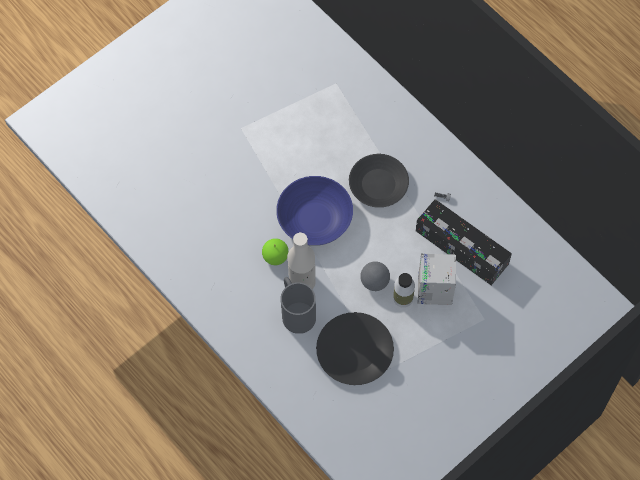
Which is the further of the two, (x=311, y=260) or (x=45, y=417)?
(x=45, y=417)

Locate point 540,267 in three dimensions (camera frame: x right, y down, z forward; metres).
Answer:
(0.500, 0.062, 3.374)

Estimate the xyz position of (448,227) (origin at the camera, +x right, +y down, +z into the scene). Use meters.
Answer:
(0.289, -0.028, 3.348)

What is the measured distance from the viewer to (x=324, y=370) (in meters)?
3.261

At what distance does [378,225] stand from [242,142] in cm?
38.5

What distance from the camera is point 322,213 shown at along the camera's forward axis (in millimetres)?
3431

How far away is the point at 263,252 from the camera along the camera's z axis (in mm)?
3351

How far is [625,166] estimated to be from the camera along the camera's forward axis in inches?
127.62

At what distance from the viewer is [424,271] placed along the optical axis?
3237mm

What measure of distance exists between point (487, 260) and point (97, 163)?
94.2cm

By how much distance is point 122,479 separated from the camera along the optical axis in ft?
12.843

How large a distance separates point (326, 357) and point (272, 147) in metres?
0.545

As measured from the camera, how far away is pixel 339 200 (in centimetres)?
342.9

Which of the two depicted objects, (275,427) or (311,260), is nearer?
(311,260)

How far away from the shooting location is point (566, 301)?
10.956ft

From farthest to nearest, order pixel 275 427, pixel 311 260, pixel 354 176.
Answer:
1. pixel 275 427
2. pixel 354 176
3. pixel 311 260

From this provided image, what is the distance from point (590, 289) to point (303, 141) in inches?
29.61
